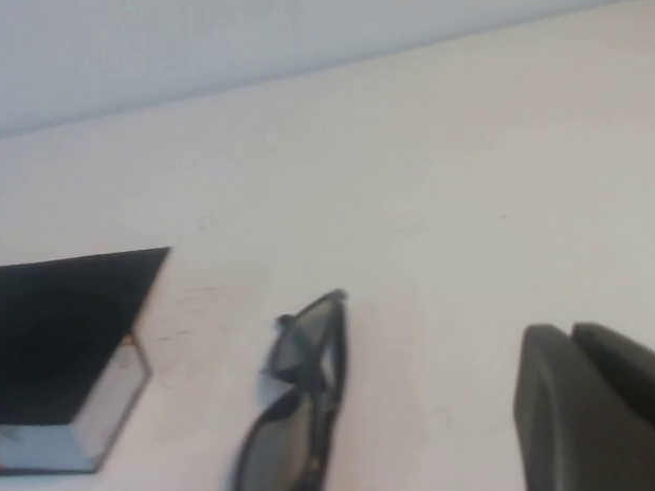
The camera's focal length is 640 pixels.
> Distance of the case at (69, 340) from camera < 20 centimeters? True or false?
False.
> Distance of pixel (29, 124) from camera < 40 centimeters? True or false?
False.
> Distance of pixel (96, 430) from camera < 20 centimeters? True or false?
False.
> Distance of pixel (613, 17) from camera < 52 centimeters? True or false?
False.
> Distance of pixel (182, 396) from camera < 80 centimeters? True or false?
True.
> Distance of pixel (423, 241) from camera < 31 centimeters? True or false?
False.
